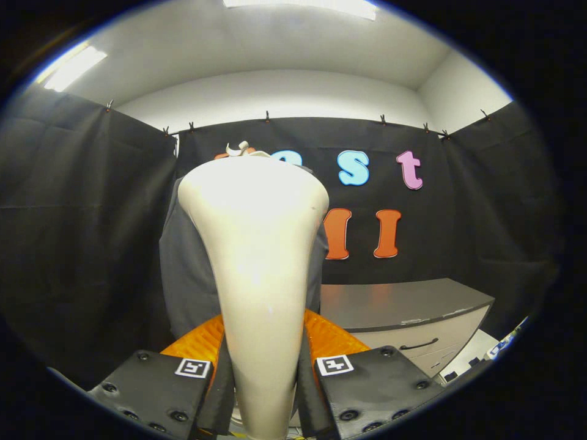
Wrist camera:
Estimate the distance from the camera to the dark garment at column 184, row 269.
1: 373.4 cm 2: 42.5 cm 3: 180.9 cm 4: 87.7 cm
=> 2
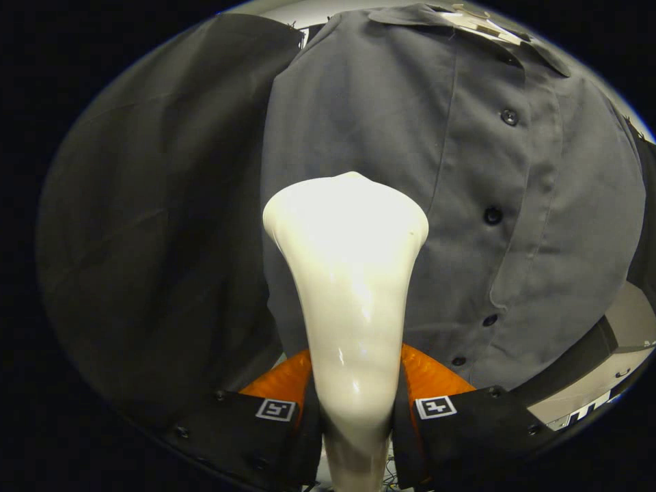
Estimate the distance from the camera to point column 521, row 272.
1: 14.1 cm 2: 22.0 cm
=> 1
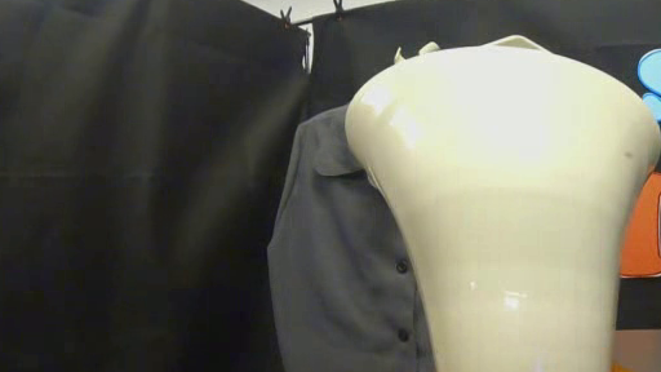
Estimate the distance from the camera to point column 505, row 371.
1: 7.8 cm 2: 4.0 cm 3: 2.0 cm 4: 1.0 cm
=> 1
